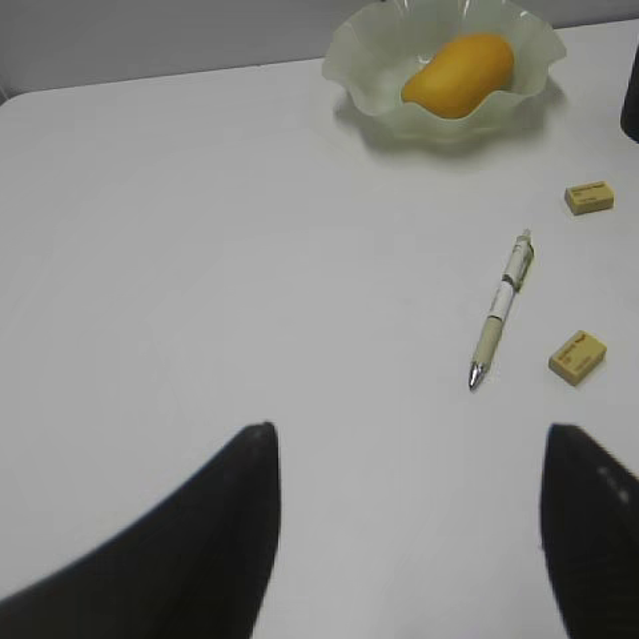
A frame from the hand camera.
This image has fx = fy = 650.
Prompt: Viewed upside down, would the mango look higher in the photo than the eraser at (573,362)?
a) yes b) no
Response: b

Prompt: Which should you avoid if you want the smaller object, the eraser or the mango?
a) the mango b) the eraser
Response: a

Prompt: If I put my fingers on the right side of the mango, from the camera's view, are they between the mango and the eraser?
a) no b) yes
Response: b

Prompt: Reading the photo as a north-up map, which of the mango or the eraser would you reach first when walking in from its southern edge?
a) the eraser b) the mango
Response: a

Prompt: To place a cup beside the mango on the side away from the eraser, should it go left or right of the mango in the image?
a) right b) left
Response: b

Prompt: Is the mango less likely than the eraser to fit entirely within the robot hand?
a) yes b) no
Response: a

